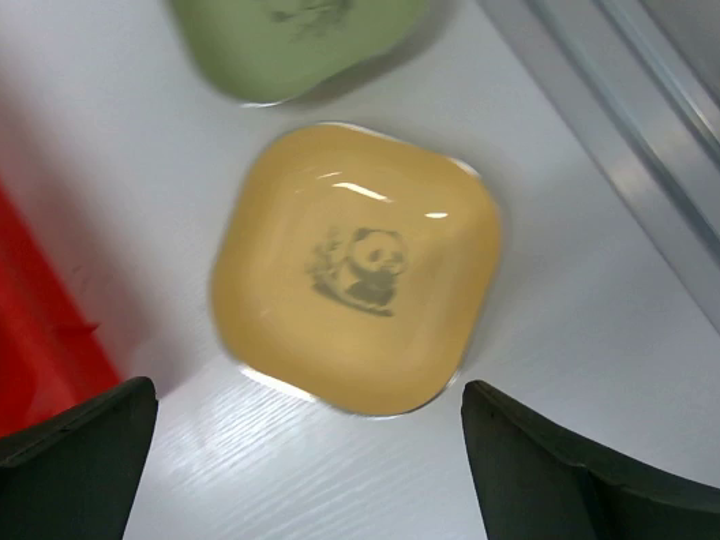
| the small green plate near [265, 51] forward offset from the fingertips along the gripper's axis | 10 inches |
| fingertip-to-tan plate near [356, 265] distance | 7 inches |
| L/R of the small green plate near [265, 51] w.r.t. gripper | left |
